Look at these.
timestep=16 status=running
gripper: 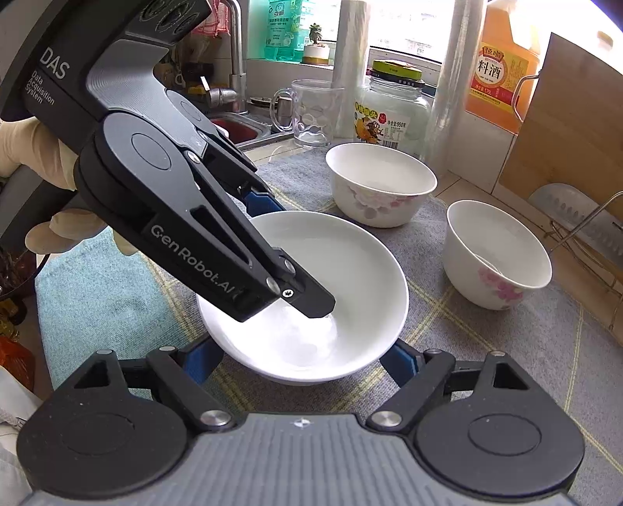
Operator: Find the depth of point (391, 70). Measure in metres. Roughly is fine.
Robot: 0.31 meters
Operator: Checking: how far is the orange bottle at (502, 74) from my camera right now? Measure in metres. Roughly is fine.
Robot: 0.27 meters
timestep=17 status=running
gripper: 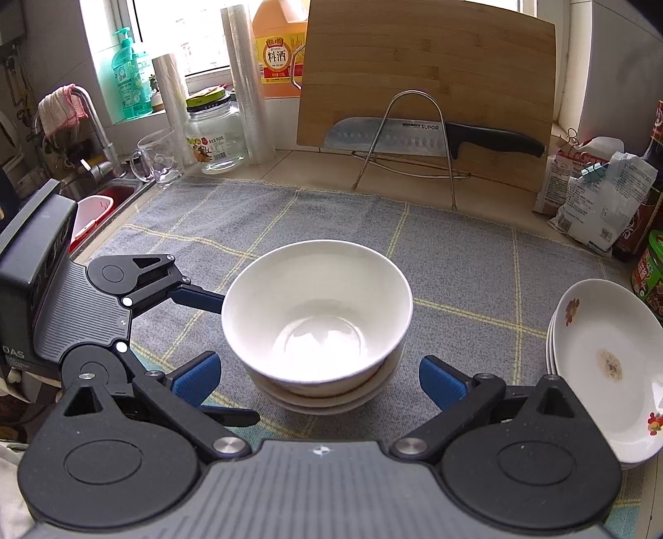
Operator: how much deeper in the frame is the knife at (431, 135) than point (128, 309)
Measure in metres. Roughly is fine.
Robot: 0.16 meters
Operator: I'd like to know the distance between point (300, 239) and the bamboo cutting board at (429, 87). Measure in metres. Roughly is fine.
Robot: 0.26 meters
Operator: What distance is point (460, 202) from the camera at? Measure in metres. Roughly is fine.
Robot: 0.39 meters
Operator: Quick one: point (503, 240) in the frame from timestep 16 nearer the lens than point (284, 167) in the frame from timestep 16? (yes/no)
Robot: yes
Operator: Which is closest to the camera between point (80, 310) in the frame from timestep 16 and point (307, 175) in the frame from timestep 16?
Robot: point (80, 310) in the frame from timestep 16
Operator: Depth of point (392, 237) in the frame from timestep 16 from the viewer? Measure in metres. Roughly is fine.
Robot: 0.26 meters
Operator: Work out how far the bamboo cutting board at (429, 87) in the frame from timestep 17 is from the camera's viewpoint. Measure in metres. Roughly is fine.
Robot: 0.32 meters
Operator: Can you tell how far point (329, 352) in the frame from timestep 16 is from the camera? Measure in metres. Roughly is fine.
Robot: 0.14 meters
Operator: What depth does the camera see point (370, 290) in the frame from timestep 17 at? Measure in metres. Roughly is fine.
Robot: 0.20 meters
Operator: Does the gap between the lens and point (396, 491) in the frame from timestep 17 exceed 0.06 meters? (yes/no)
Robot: no
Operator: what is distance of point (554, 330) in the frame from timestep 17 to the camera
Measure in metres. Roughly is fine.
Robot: 0.19 meters
